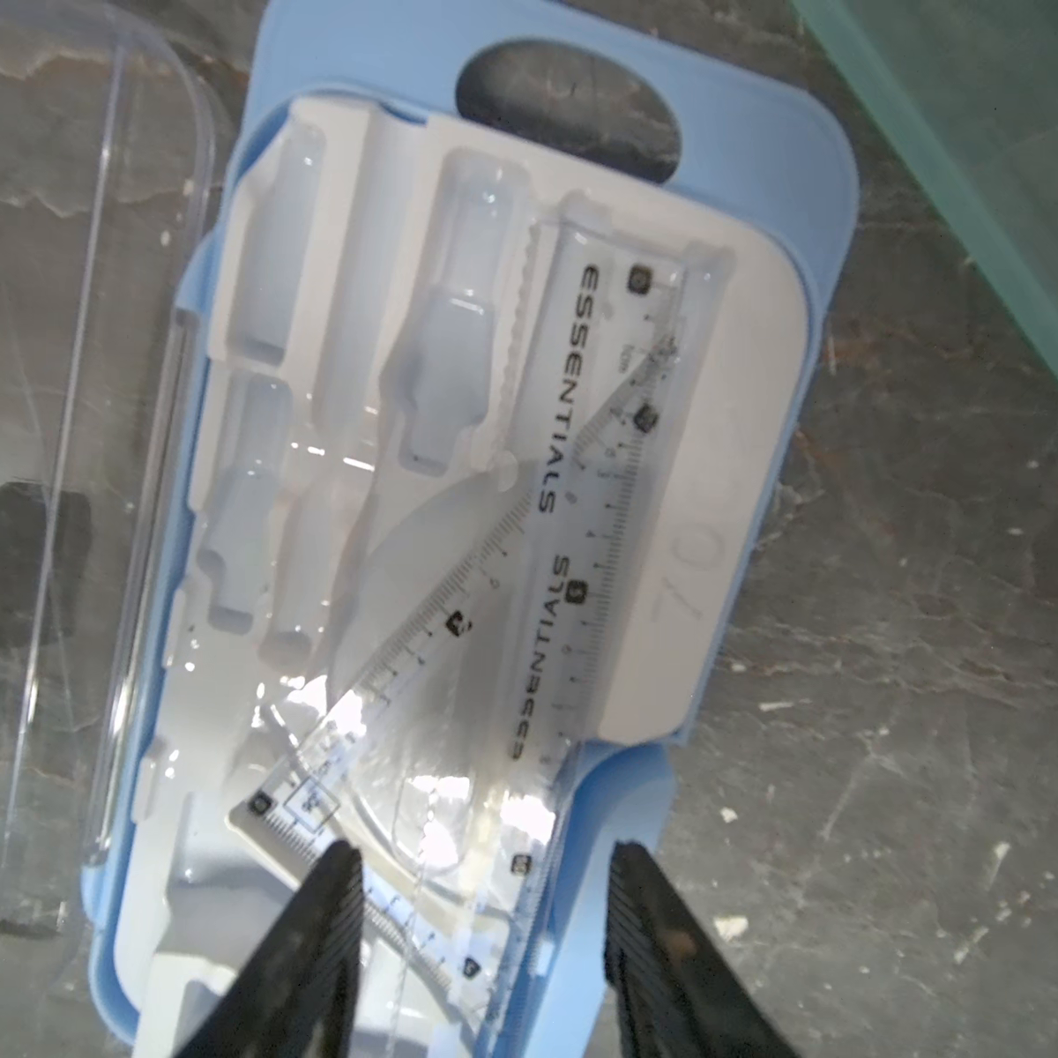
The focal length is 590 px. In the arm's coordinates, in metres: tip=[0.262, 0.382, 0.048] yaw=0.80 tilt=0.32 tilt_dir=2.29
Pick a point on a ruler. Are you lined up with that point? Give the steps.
Ruler: pixel (458, 846)
Going straight down, the gripper lands at: (495, 801)
Offset right in the image ≈ -0.007 m
Offset up in the image ≈ -0.010 m
Image right, in the arm's axes = (cos(yaw), sin(yaw)) = (cos(0.80), sin(0.80)) = (0.697, 0.717)
Image up, in the arm's axes = (-sin(yaw), cos(yaw)) = (-0.717, 0.697)
Move = offset right * image right + offset up * image up = -0.007 * (0.697, 0.717) + (-0.010) * (-0.717, 0.697) = (0.002, -0.012) m
Goal = tip + move = (0.262, 0.382) + (0.002, -0.012) = (0.264, 0.370) m
Length of the move = sqrt(0.002^2 + (-0.012)^2) = 0.012 m
Lined up (within 0.02 m)? 0.012 < 0.02, so yes
